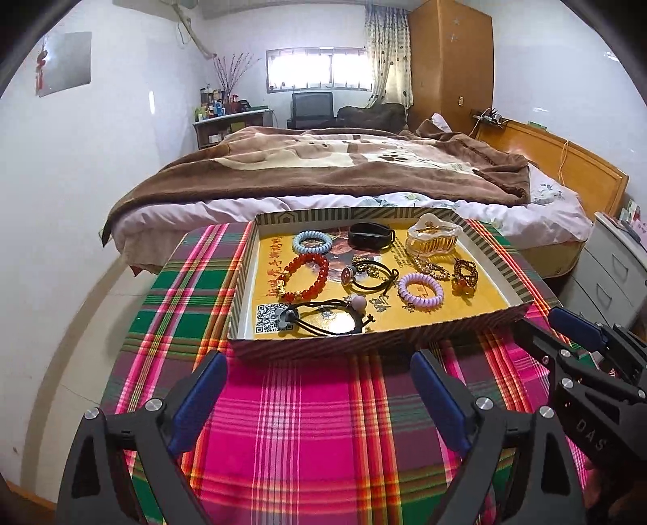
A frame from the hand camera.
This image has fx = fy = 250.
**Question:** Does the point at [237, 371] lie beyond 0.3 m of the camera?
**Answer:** no

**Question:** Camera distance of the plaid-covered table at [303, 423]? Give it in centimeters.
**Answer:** That's 16.5 cm.

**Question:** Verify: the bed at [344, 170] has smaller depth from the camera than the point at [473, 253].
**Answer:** no

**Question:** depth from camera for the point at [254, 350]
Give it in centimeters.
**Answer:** Its depth is about 19.2 cm.

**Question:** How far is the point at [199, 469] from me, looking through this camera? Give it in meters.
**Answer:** About 0.128 m from the camera.

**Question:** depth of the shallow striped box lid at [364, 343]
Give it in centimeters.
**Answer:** 19.8 cm.

